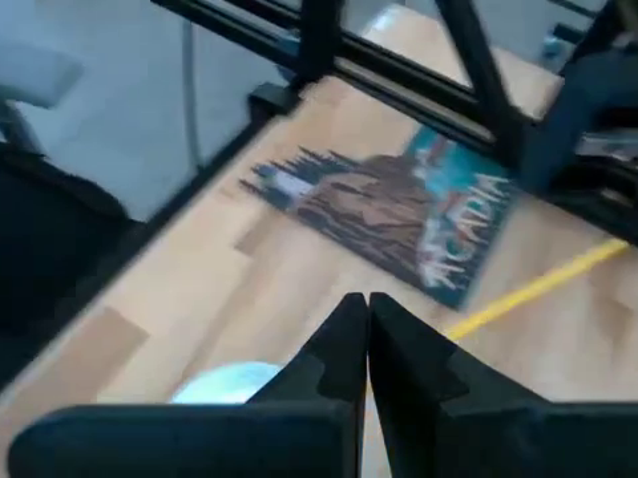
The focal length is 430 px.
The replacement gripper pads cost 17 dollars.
> The point at [137, 298] — depth (inches)? Just the number.
12.8
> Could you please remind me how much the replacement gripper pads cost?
The replacement gripper pads cost 17 dollars.
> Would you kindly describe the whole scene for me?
A wooden tabletop is seen at a tilted angle, with a dark printed item bearing a picture and lettering lying on it. A yellow strip and a pale rounded object are also on the table, with black frame bars near the top. Dark gripper parts fill the bottom edge, and the view is somewhat blurry.
> From this vantage point, how far off is the dark printed booklet at [398, 218] (inches)? Just the number.
14.5
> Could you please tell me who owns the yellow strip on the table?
I'm sorry, but the photo doesn't show who owns it.
> The point at [137, 298] and the point at [629, 421]: distance (inches)? Just the number.
13.2
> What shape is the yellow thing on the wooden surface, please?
A long, straight, thin strip.
> Length of the straight line joining the dark printed booklet at [398, 218] and the point at [499, 108] (inches)? Just the number.
5.0
